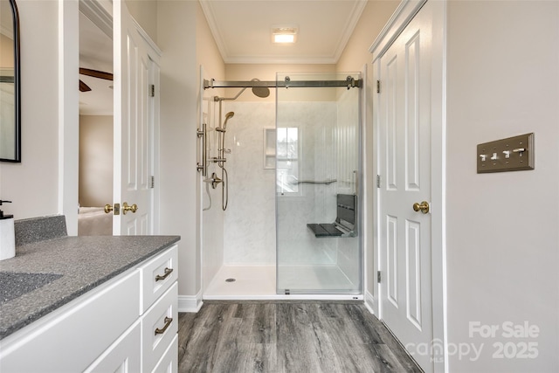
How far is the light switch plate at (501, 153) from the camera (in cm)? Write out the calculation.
Edge pixels: (476, 155), (534, 151)
Real span ≈ 19.8 cm
Span in the image = sqrt((534 - 476)^2 + (155 - 151)^2) = 58 px
Focal length ≈ 260 px
Distance from the camera = focal length * real span / span in the image = 260 * 19.8 / 58 = 88.8 cm
